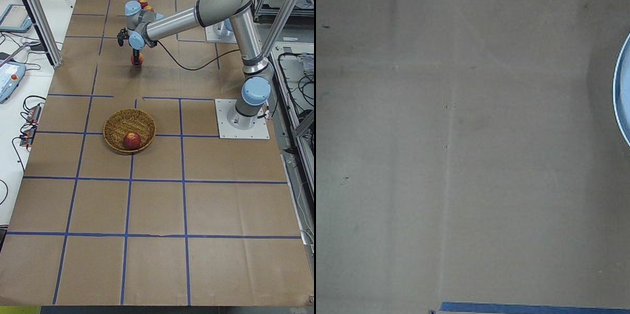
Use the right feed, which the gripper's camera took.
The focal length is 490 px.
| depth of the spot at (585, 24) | 46.1 centimetres |
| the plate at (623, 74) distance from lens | 46.6 centimetres |
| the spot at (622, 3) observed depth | 46.1 centimetres |
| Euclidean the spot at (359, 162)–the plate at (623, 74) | 26.3 centimetres |
